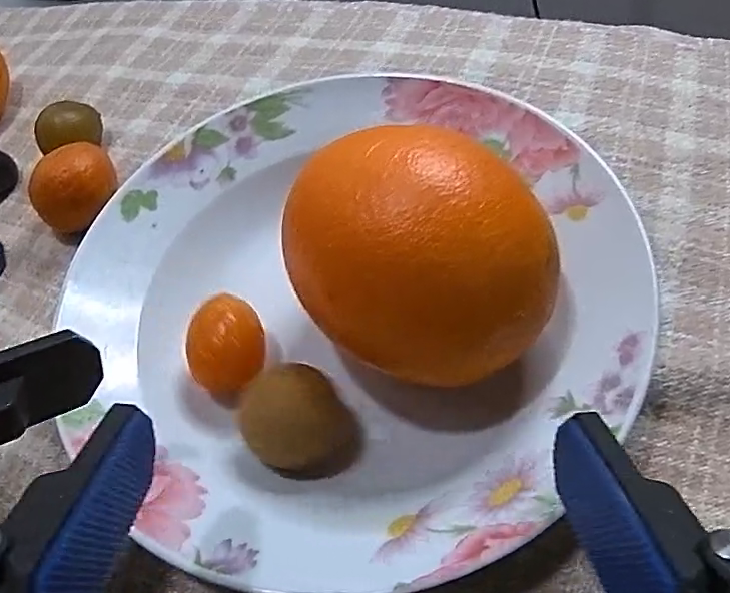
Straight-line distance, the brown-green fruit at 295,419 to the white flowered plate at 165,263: 0.083 metres.
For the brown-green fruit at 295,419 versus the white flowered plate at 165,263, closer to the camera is the brown-green fruit.
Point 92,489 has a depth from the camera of 0.088 metres.
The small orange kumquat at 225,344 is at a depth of 0.173 metres.
